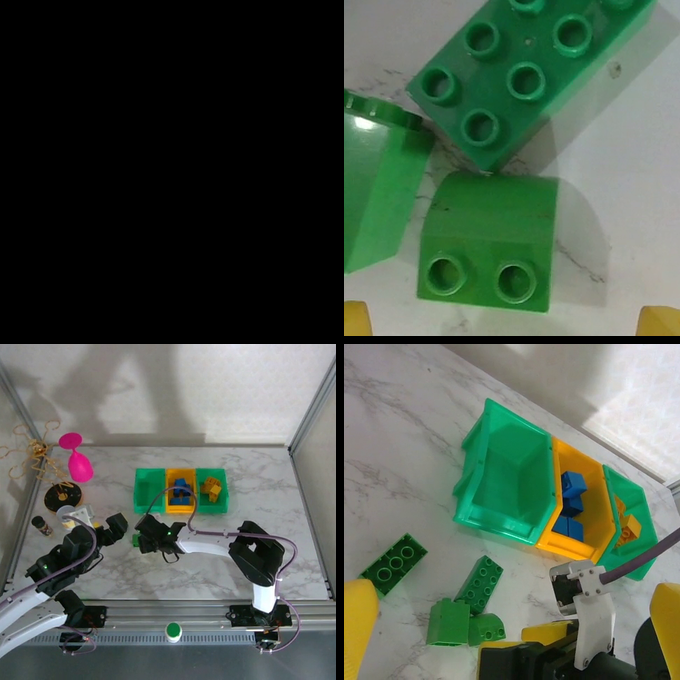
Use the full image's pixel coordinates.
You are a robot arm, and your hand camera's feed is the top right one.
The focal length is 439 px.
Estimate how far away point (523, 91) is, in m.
0.110
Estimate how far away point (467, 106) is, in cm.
11.2
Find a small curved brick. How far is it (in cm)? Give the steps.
Position in the image: (490, 239)
Opposite edges: (421, 235), (552, 245)
Apparent size = sqrt((552 - 421)^2 + (245 - 235)^2) = 131 px
Real size: about 3.1 cm
Distance = focal length * real size / apparent size = 439 * 3.1 / 131 = 10.4 cm
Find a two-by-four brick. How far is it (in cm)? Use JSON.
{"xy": [535, 39], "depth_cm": 10.9}
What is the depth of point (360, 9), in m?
0.140
